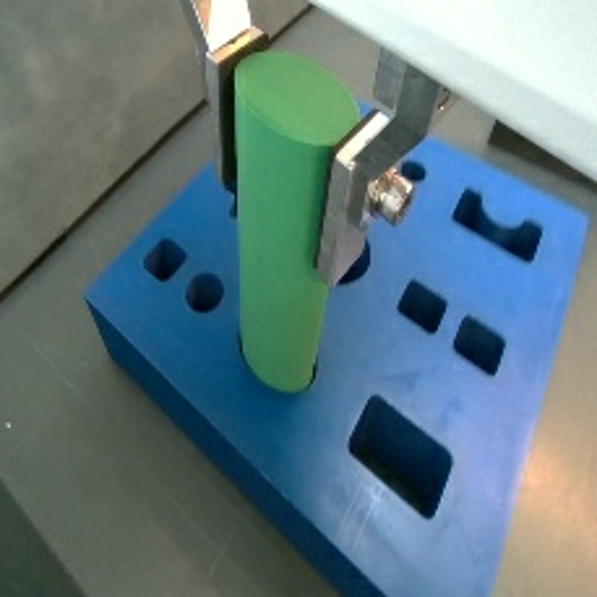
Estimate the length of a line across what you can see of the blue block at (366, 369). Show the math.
Real span ≈ 24.0 cm
Opposite edges: (86, 295), (535, 414)
Span in the image = √((535 − 86)² + (414 − 295)²) = 465 px
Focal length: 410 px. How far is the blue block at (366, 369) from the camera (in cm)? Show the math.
Depth = focal length × real span ÷ span in the image = 410 × 24.0 ÷ 465 = 21.2 cm
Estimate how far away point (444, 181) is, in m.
0.276
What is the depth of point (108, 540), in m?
0.219
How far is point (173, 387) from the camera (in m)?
0.208
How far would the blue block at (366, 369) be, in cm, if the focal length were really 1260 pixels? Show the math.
Depth = focal length × real span ÷ span in the image = 1260 × 24.0 ÷ 465 = 65.0 cm
